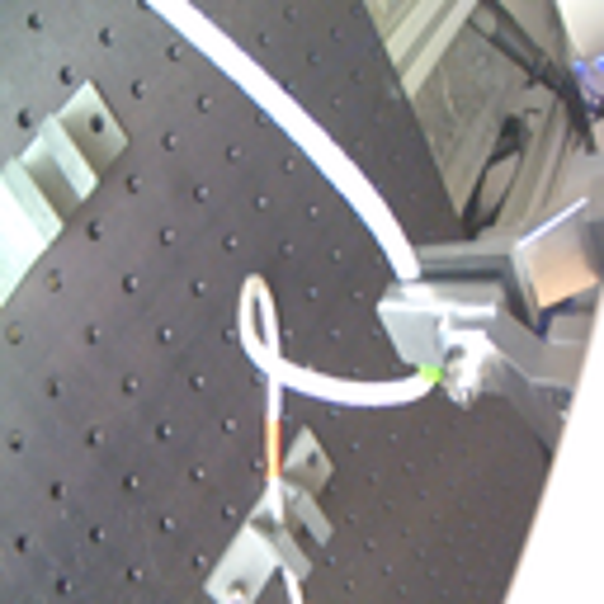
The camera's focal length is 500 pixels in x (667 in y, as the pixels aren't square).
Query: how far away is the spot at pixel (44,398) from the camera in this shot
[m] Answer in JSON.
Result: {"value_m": 0.199}
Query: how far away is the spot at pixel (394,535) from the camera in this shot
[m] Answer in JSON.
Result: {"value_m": 0.329}
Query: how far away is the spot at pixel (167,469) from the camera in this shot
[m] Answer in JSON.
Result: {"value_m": 0.234}
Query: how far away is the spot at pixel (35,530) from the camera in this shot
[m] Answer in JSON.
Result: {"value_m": 0.195}
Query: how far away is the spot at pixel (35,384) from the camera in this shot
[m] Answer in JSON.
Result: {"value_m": 0.197}
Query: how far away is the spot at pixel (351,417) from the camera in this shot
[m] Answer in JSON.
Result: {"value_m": 0.306}
